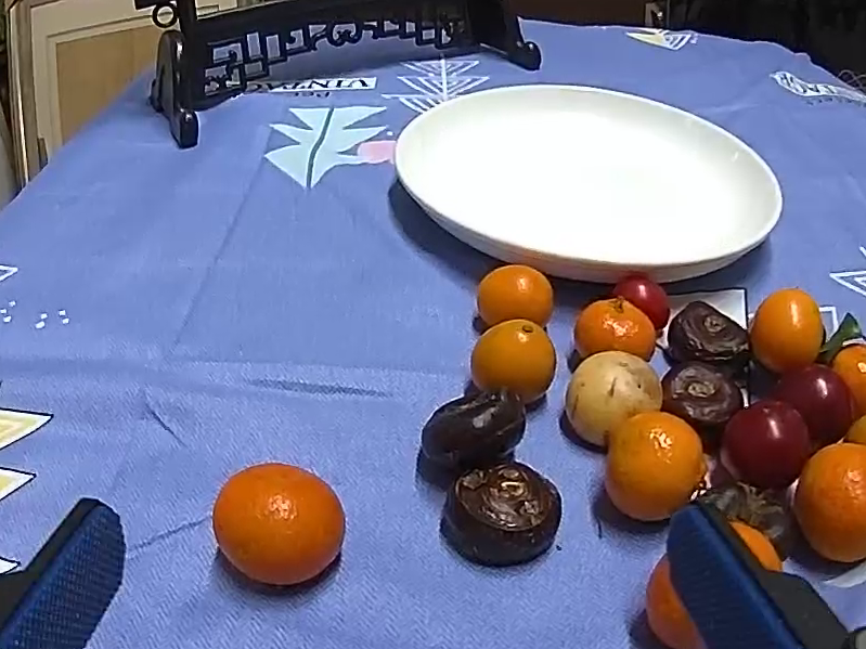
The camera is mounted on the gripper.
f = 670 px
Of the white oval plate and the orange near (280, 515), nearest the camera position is the orange.
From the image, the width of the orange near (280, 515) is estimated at 0.045m.
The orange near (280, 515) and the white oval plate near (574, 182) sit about 0.328m from each other.
